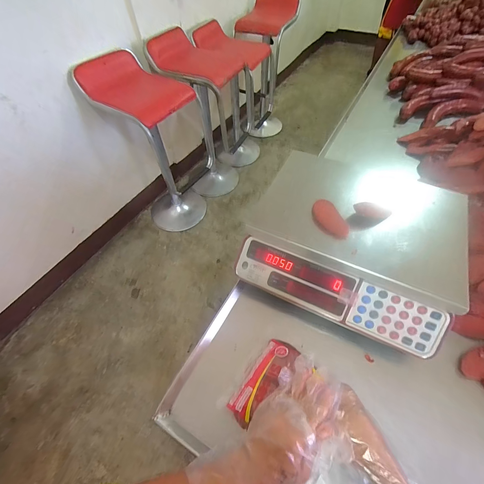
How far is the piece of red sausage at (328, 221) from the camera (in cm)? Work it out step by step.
Edges: (316, 200), (344, 239)
Physical span ~ 8.3 cm
Apparent span = sqrt((344 - 316)**2 + (239 - 200)**2) = 48 px
Focal length ~ 240 px
Depth = focal length * physical span / apparent span = 240 * 8.3 / 48 = 41.5 cm
